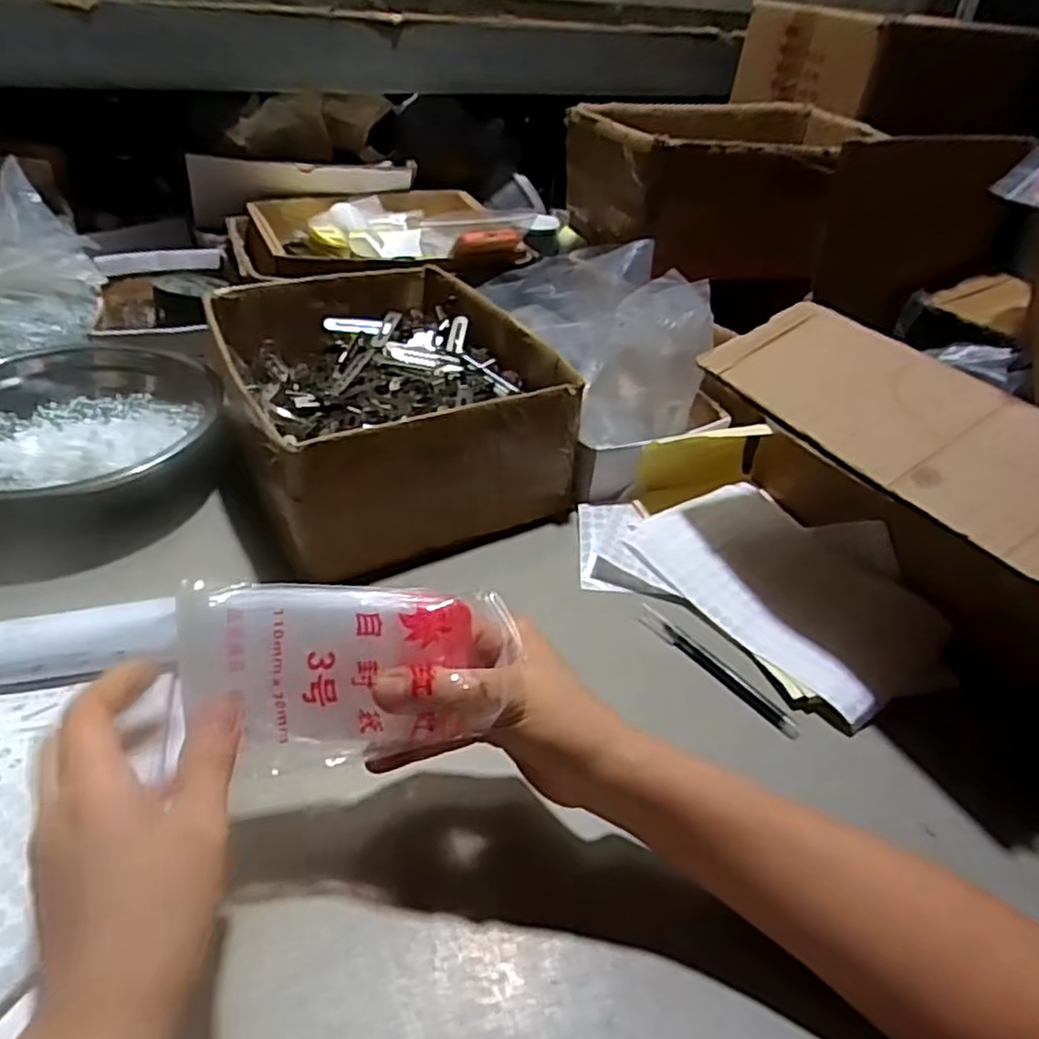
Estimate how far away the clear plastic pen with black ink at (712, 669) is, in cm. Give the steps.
Edges: (643, 611), (798, 734)
Real span ~ 14.2 cm
Span in the image = sqrt((798 - 643)**2 + (734 - 611)**2) = 198 px
Focal length ~ 720 px
Depth = focal length * real span / span in the image = 720 * 14.2 / 198 = 51.6 cm
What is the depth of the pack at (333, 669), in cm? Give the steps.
Edges: (177, 646), (518, 651)
Real span ~ 16.6 cm
Span in the image = sqrt((518 - 177)**2 + (651 - 646)**2) = 341 px
Depth = focal length * real span / span in the image = 720 * 16.6 / 341 = 35.0 cm
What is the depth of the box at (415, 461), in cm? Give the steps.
Edges: (225, 390), (582, 390)
Real span ~ 33.1 cm
Span in the image = 582 - 225 = 357 px
Depth = focal length * real span / span in the image = 720 * 33.1 / 357 = 66.8 cm
